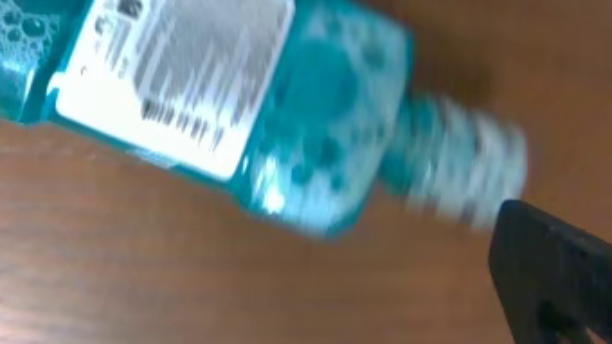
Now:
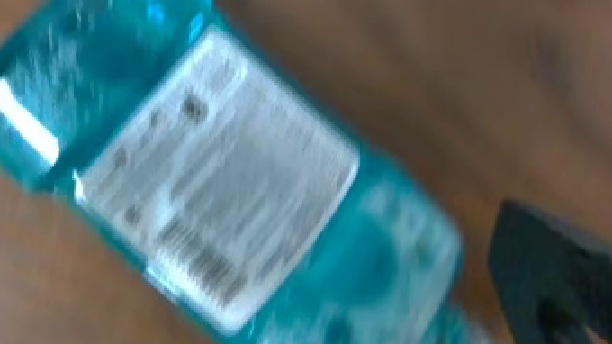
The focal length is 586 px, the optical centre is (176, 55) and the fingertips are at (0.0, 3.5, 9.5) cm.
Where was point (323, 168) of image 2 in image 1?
[260, 15]
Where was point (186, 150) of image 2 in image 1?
[133, 42]
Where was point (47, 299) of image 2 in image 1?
[85, 211]
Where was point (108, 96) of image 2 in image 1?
[53, 22]
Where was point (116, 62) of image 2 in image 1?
out of view
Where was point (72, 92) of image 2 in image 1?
[22, 30]
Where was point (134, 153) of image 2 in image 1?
[92, 61]
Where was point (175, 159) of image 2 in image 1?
[127, 52]
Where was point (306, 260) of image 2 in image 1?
[270, 96]
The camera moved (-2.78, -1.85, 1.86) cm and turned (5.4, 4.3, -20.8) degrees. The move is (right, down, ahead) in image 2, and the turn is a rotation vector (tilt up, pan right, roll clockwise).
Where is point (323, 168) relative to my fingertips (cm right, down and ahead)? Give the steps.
Same point in image 1: (260, 15)
Lens distortion: small
Without the rotation = (260, 15) rotated by (-5.4, -4.3, 20.8) degrees = (215, 94)
Shift in x = 215 - 323 = -108 px
Pixels from centre = 215 - 176 = 39 px
Depth = (focal length · move right - pixels from centre · move ahead) / shift = (586 · (-2.78) - 39 · 1.86) / (-108) = (-1629.08 - 72.54) / (-108) = -1701.62 / (-108) = 15.8 cm
Right of the camera = (x - centre x) · depth / focal length = (323 - 176) · 15.8 / 586 = 4.0 cm
Down from the camera = (y - centre y) · depth / focal length = (168 - 55) · 15.8 / 586 = 3.0 cm
Offset = (right, down, depth) - fingertips = (4.0, 3.0, 15.8) - (0.0, 3.5, 9.5) = (4.0, -0.5, 6.3) cm
Would closing now pinch that exact spot? no
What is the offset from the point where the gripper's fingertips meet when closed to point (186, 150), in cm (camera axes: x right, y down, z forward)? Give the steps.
Same point in image 1: (133, 42)
Lens distortion: small
Without the rotation = (133, 42) rotated by (-5.4, -4.3, 20.8) degrees = (87, 74)
Shift in x = 87 - 186 = -99 px
Pixels from centre = 87 - 176 = -89 px
Depth = (focal length · move right - pixels from centre · move ahead) / shift = (586 · (-2.78) - (-89) · 1.86) / (-99) = (-1629.08 - (-165.54)) / (-99) = -1463.54 / (-99) = 14.8 cm
Right of the camera = (x - centre x) · depth / focal length = (186 - 176) · 14.8 / 586 = 0.3 cm
Down from the camera = (y - centre y) · depth / focal length = (150 - 55) · 14.8 / 586 = 2.4 cm
Offset = (right, down, depth) - fingertips = (0.3, 2.4, 14.8) - (0.0, 3.5, 9.5) = (0.3, -1.1, 5.3) cm
Would closing now pinch that exact spot? no
